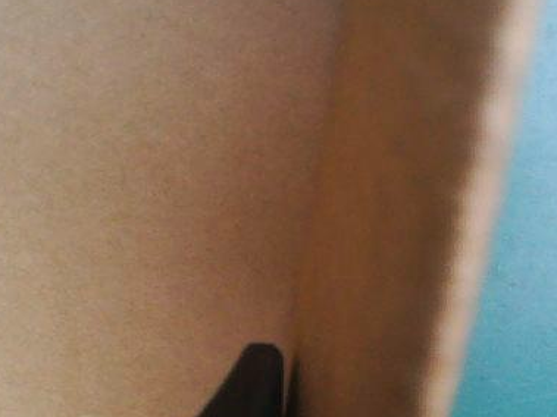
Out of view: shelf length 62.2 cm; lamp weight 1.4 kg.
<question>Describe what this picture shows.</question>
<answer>It is a blurry close-up of brown cardboard with an upright wall, a blue-green surface to the right and a dark gripper tip at the bottom.</answer>
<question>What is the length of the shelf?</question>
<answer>The shelf is 62.2 cm long.</answer>
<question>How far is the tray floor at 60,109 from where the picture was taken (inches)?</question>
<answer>6.8</answer>
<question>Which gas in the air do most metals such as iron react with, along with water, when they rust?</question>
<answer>Iron reacts with oxygen when it rusts.</answer>
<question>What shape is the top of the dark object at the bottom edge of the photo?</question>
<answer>It is narrow and blunt with rounded corners, widening downward on its left side.</answer>
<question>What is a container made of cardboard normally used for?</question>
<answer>Storing or shipping things</answer>
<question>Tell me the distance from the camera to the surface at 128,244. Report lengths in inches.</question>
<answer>7.1</answer>
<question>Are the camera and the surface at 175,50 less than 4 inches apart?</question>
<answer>No</answer>
